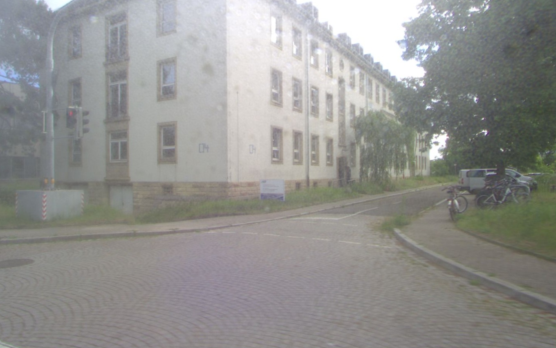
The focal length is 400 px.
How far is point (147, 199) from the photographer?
23049 mm

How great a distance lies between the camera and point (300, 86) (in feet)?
92.3

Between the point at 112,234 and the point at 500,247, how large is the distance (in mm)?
9240

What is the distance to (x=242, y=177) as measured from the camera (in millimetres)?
21492

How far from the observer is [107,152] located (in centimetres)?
2475

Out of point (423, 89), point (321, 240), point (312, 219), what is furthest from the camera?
point (423, 89)

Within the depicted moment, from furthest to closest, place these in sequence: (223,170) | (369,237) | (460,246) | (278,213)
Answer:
(223,170), (278,213), (369,237), (460,246)

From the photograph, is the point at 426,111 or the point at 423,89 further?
the point at 426,111

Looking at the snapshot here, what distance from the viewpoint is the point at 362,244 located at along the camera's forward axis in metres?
9.20

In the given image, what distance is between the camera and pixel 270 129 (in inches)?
951

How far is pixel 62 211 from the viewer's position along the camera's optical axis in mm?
12179

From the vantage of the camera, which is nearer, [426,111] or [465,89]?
[465,89]

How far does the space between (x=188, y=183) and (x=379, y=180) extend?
19.8 m

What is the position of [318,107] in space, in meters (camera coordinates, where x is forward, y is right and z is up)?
(30.67, 3.04, 4.89)

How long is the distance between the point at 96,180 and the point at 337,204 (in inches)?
607

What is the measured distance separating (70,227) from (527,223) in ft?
40.1

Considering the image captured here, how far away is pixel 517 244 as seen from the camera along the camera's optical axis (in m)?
8.22

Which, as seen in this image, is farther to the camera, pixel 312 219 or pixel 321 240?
pixel 312 219

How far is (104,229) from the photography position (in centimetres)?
1124

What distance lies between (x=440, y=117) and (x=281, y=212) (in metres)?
12.3

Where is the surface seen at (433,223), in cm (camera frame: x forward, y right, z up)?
(1278, 481, -148)

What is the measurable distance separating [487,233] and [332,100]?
2479 centimetres

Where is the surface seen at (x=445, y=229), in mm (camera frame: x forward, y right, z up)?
(11285, 4545, -1449)
